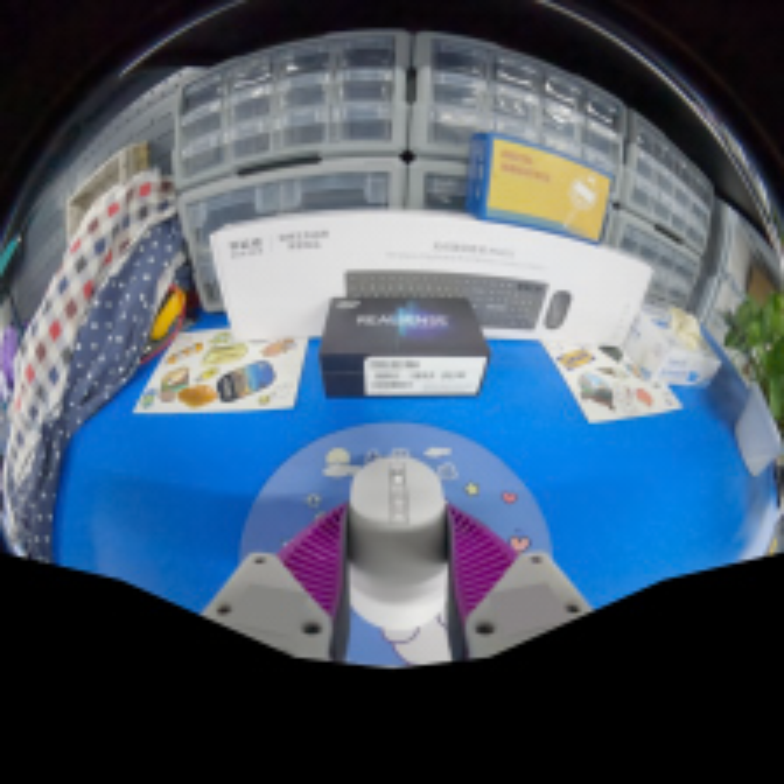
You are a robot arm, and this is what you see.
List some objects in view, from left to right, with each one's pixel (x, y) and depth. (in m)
- sticker sheet: [201, 372], 0.299 m
- white keyboard box: [281, 274], 0.282 m
- round blue mat: [316, 481], 0.215 m
- black RealSense box: [369, 344], 0.249 m
- clear plastic drawer cabinet: [369, 183], 0.272 m
- clear plastic drawer cabinet: [439, 187], 0.275 m
- blue and yellow box: [512, 180], 0.214 m
- sticker sheet: [607, 386], 0.296 m

